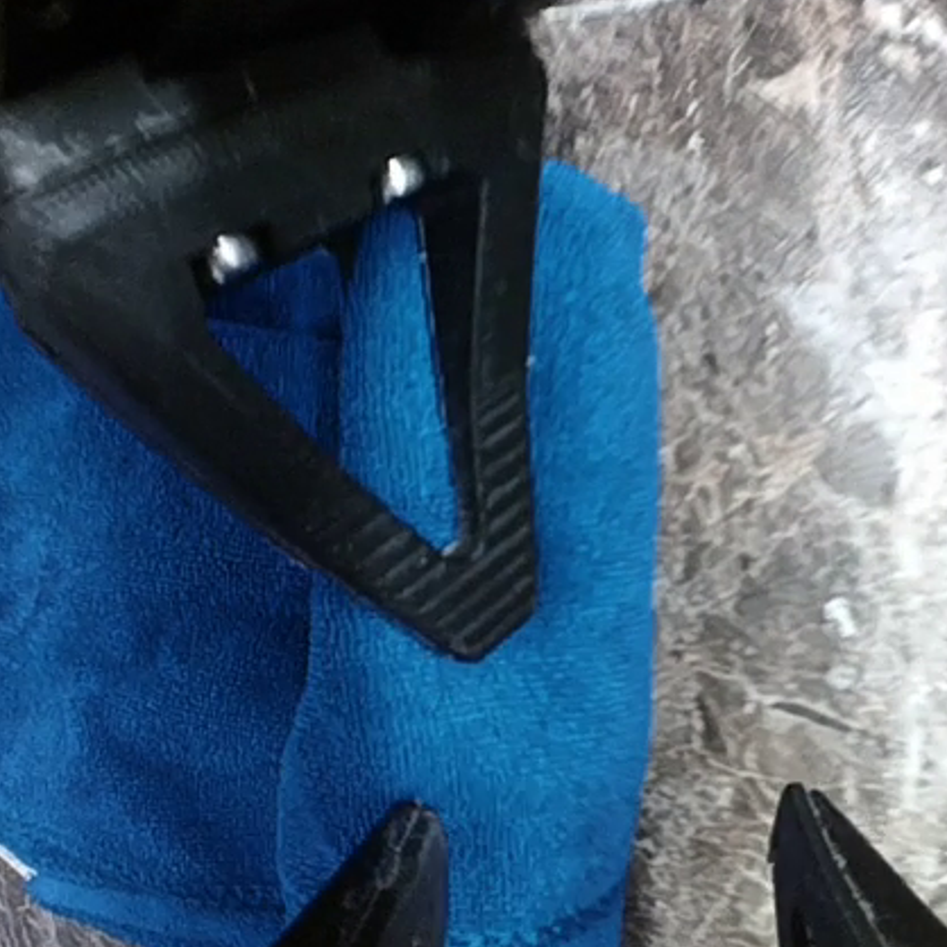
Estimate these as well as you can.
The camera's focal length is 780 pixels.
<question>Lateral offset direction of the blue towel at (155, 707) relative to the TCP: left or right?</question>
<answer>left</answer>
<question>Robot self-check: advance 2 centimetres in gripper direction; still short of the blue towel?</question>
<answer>yes</answer>
